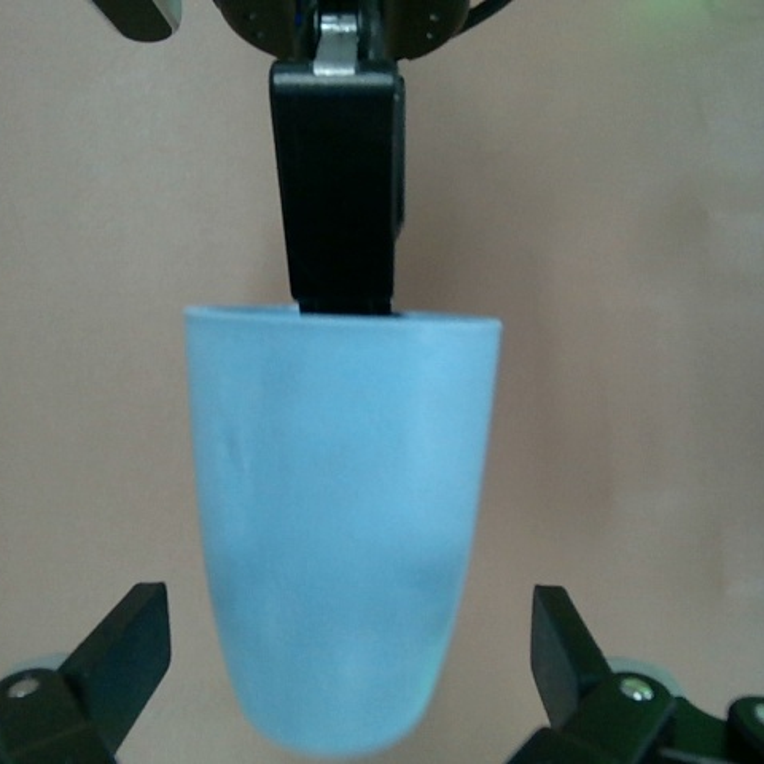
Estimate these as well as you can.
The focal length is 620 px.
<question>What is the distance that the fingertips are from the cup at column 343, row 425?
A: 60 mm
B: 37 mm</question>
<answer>A</answer>
